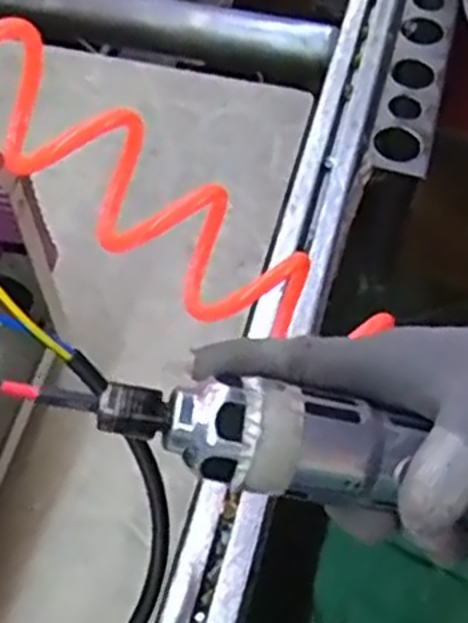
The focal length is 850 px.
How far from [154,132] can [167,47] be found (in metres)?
0.165

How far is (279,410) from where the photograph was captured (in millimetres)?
301

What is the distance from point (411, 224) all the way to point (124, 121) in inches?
38.10

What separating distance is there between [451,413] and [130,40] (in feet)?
1.958

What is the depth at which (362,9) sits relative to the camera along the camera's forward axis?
2.492ft

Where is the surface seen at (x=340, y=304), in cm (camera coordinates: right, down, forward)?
(18.1, -1.3, 142.4)

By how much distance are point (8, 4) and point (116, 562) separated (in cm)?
55.0

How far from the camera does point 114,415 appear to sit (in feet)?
0.984

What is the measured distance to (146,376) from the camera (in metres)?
0.532

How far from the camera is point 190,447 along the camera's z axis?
306 mm

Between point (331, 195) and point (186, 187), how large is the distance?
0.359ft

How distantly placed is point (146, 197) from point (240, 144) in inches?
3.26

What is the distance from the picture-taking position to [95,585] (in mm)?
482

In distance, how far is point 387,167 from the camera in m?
0.673

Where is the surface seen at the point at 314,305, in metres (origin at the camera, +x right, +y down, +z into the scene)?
(0.056, -0.004, 0.584)

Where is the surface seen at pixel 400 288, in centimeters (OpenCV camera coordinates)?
(28.1, -3.9, 141.2)

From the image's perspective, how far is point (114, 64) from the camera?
713 millimetres

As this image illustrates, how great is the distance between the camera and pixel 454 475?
0.917 ft
